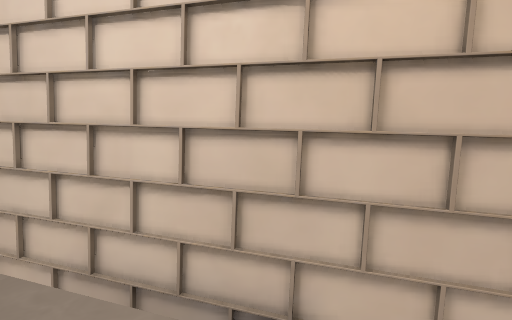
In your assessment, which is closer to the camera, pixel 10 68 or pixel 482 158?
pixel 482 158

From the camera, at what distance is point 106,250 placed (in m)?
0.722

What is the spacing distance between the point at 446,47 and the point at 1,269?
57.48 inches

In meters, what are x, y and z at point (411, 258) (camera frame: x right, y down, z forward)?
(0.330, 0.209, 0.511)

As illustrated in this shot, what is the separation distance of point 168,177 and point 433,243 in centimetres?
63.6

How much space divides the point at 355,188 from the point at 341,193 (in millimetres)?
32

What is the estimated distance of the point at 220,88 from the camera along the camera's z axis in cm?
59.7

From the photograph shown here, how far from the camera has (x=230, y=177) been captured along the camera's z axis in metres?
0.605

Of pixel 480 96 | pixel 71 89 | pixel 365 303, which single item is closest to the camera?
pixel 480 96

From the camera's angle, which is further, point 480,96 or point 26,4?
point 26,4

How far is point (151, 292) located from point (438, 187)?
30.38 inches

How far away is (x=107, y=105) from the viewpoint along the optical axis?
27.09 inches

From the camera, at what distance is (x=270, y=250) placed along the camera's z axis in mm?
590

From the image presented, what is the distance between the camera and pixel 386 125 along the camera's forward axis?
0.507 meters

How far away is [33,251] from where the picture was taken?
80.3cm

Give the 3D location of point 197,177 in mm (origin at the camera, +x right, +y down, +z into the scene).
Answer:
(-153, 46, 629)

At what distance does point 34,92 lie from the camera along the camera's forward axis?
2.484 feet

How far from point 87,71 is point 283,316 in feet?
2.730

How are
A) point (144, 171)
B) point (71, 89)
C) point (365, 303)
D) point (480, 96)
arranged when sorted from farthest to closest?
point (71, 89) → point (144, 171) → point (365, 303) → point (480, 96)

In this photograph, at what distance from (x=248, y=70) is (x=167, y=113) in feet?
0.801

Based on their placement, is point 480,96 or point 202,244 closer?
point 480,96

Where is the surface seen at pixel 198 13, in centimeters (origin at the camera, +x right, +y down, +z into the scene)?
(-14.3, -36.5, 60.0)

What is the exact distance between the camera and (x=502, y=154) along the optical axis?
0.459 metres
